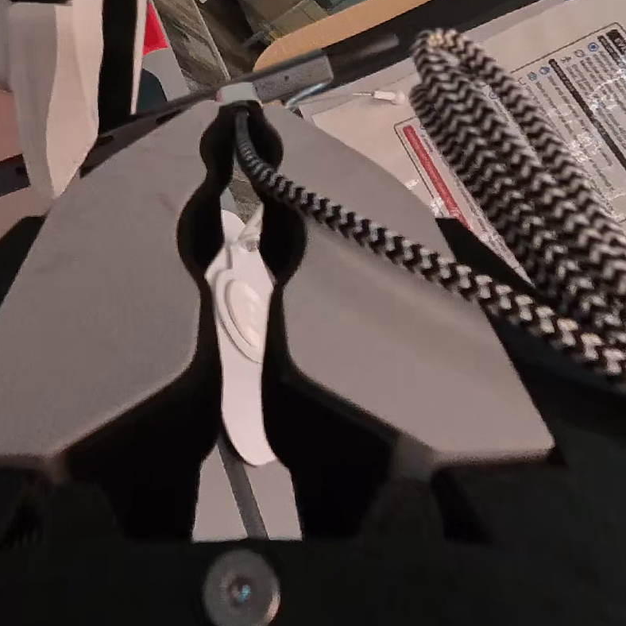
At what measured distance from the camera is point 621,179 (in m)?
0.437

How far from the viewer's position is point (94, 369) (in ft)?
0.245

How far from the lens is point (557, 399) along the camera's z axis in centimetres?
7.7

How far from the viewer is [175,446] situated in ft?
0.252

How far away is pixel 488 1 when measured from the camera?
18.36 inches

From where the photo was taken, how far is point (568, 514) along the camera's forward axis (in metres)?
0.068

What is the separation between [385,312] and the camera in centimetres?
8.4

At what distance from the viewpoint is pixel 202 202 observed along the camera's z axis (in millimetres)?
98
